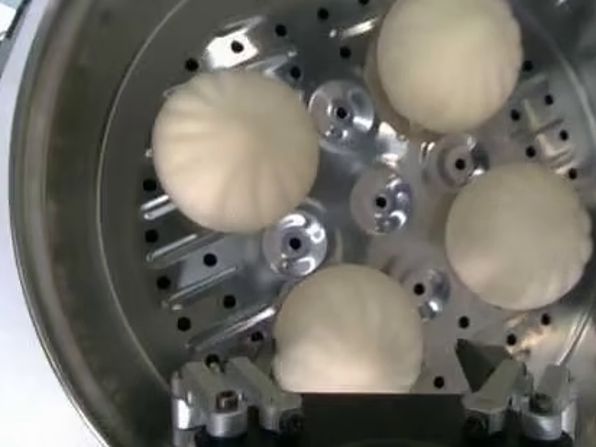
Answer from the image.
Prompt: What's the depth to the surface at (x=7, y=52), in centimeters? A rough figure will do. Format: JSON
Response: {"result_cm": 87}

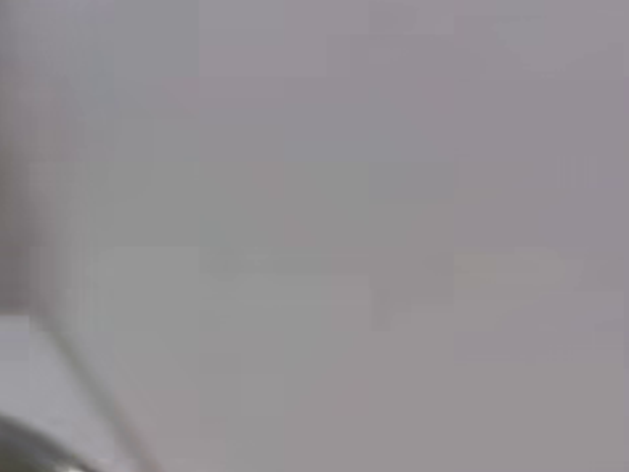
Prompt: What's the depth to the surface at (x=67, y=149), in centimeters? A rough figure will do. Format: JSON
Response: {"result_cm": 94}

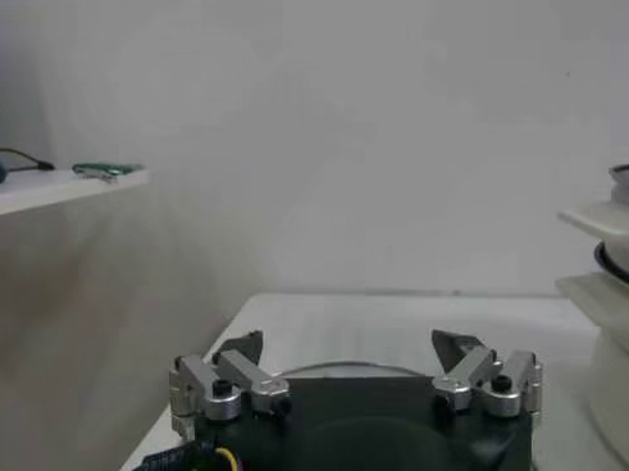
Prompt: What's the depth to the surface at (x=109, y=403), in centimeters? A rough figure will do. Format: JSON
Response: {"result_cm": 80}

